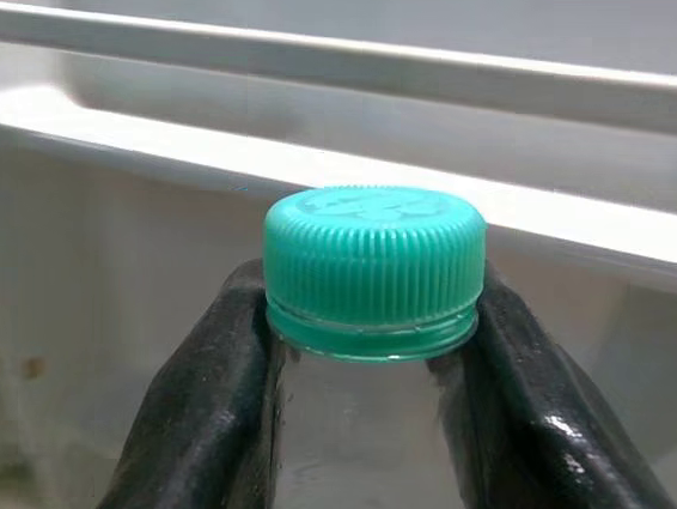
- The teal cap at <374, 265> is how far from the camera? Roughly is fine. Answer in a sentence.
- The estimated depth of the teal cap at <374, 265> from the camera is 61 millimetres.
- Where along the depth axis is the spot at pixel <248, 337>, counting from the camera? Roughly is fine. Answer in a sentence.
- The spot at pixel <248, 337> lies at roughly 67 millimetres from the camera.
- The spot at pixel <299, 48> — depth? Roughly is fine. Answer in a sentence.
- Along the camera's viewing axis, the spot at pixel <299, 48> is 167 millimetres out.
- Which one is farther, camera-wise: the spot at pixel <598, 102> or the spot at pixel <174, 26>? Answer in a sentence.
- Of the two, the spot at pixel <598, 102> and the spot at pixel <174, 26>, the farther is the spot at pixel <174, 26>.
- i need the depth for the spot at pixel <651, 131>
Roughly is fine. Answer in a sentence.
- From where the picture was taken, the spot at pixel <651, 131> is about 142 millimetres away.
